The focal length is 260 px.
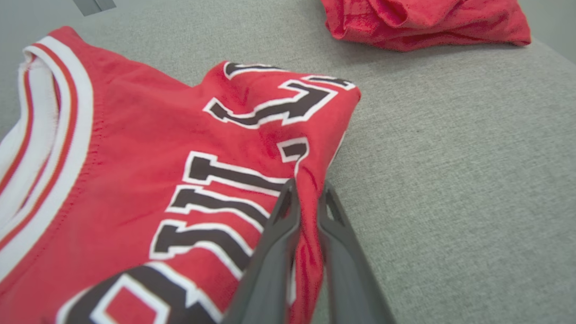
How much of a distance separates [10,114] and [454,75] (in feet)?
1.00

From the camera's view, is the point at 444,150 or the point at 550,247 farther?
the point at 444,150

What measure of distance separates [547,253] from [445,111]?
80 millimetres

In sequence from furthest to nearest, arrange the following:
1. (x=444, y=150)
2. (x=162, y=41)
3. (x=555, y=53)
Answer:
(x=162, y=41)
(x=555, y=53)
(x=444, y=150)

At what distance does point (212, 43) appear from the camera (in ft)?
0.70

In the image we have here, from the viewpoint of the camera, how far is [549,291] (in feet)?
0.29

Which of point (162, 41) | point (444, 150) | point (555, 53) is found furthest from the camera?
point (162, 41)

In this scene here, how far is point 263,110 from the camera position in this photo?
105 millimetres

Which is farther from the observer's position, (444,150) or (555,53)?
(555,53)

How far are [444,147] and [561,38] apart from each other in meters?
0.15

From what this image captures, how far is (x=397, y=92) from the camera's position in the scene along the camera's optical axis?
0.511 ft

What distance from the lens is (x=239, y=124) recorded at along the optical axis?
11.4cm

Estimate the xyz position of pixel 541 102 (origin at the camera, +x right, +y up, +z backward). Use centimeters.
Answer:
(14.1, 3.3, -13.6)

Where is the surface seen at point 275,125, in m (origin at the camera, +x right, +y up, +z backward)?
(-0.005, 0.014, -0.101)

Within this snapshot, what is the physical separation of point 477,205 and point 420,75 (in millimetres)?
91

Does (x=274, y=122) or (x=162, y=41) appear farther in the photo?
(x=162, y=41)

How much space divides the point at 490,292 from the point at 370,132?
0.284 feet

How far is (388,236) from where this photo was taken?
0.11m

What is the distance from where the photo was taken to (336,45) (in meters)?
0.20

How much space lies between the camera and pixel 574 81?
143 millimetres

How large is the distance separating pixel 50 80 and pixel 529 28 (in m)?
0.30

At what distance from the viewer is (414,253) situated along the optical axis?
0.10 meters

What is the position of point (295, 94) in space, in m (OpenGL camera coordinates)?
(0.003, 0.026, -0.102)
